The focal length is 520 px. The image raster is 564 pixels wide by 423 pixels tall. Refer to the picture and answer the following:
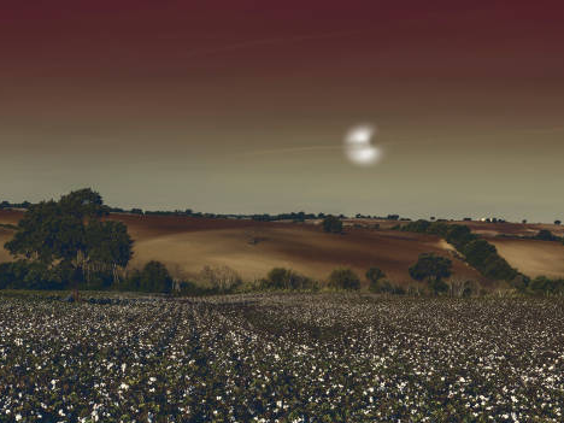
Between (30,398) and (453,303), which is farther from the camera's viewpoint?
(453,303)

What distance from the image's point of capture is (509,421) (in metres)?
13.0

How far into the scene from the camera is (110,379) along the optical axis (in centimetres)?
1538

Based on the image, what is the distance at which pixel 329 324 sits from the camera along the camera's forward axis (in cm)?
3227

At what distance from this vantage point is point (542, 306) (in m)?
45.6

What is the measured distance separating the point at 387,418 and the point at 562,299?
5028 centimetres

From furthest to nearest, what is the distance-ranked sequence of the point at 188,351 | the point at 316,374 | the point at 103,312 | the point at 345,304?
the point at 345,304, the point at 103,312, the point at 188,351, the point at 316,374

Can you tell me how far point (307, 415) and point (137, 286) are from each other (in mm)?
67782

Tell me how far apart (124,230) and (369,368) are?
41.5 m

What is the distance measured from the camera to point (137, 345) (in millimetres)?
21308

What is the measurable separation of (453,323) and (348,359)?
15361mm

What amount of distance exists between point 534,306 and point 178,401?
4086 centimetres

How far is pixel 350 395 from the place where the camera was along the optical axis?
1481 centimetres

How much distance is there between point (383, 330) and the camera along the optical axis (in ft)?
96.9

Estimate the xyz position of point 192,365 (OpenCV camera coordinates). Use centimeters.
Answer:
(-313, 538, 1794)

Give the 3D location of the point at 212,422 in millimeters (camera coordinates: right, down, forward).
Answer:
(-1607, 4894, 11928)

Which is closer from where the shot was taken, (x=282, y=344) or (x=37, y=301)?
(x=282, y=344)

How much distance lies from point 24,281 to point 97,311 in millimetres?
43646

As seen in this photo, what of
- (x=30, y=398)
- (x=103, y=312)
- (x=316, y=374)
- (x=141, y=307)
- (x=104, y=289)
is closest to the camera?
(x=30, y=398)

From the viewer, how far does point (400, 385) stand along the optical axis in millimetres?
15541

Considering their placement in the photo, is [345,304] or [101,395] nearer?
[101,395]

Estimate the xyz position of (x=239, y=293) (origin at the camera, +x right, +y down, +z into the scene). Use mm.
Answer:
(-6105, 11714, 73558)

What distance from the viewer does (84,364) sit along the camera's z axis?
17149 mm
